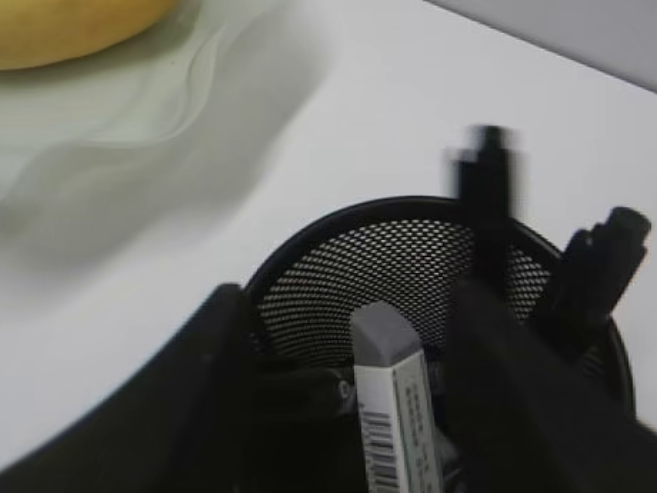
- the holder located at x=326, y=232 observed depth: 163 mm
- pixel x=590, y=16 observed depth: 280 mm
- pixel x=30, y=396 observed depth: 238 mm
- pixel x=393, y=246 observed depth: 170 mm
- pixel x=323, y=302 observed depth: 175 mm
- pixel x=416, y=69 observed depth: 296 mm
